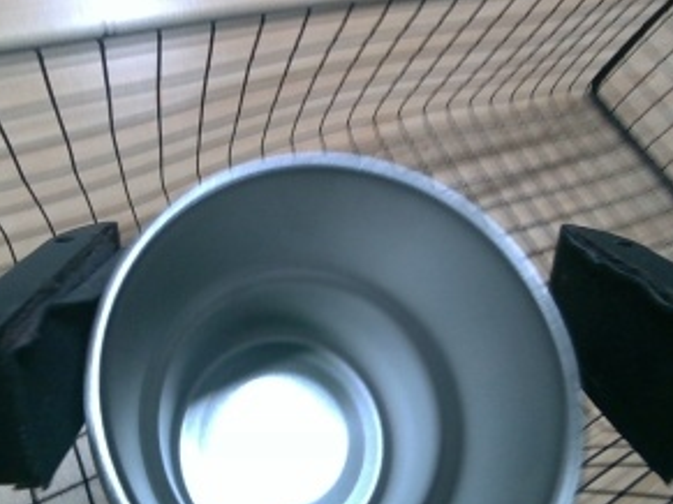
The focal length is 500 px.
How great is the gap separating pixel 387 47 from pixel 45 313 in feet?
0.739

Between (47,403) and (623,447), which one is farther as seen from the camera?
(623,447)

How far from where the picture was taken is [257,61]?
226 millimetres

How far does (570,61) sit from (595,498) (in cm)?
22.4

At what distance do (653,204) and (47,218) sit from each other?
26.2 centimetres

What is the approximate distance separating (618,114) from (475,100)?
85 mm

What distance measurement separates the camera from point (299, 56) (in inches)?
9.22

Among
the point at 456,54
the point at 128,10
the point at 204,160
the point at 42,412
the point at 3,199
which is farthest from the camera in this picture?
the point at 456,54

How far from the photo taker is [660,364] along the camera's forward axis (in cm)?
7.3

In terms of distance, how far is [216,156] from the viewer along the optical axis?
196 mm

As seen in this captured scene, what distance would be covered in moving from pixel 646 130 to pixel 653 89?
1.50 inches

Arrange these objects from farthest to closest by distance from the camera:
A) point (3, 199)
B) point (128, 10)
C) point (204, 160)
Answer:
1. point (128, 10)
2. point (204, 160)
3. point (3, 199)

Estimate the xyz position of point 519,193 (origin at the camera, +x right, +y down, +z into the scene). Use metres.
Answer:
(0.080, -0.026, 0.228)

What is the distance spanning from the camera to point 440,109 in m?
0.240

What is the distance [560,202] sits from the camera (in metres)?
0.232

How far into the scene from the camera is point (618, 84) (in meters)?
0.287

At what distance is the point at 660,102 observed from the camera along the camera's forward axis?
289 millimetres

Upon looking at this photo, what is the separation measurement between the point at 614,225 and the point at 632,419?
0.588 feet

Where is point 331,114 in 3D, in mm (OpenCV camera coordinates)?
(-2, -60, 221)

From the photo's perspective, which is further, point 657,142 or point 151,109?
point 657,142

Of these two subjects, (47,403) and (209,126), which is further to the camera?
(209,126)

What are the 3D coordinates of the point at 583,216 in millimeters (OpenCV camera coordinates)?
(110, -16, 231)

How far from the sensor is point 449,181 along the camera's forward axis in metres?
0.221
